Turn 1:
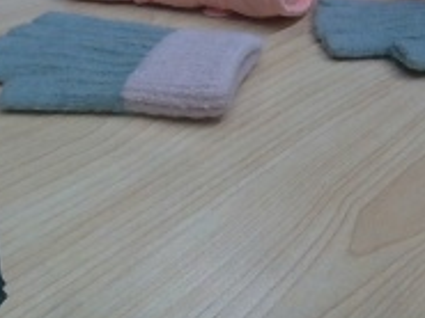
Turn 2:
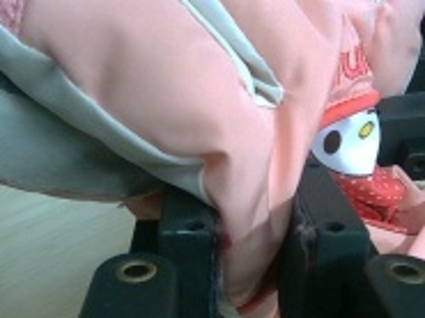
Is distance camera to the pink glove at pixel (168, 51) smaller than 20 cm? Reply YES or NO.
YES
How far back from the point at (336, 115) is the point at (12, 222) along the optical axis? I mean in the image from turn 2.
Roughly 18.2 cm
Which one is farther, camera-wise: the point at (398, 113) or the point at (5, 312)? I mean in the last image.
The point at (5, 312)
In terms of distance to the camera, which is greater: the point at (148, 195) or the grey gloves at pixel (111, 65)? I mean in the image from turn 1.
The grey gloves at pixel (111, 65)
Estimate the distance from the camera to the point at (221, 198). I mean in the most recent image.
Roughly 8.1 cm
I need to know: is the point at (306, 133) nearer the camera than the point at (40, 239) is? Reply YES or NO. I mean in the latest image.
YES
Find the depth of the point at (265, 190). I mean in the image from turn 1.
Roughly 20.0 cm
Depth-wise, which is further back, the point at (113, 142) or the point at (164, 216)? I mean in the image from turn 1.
The point at (113, 142)
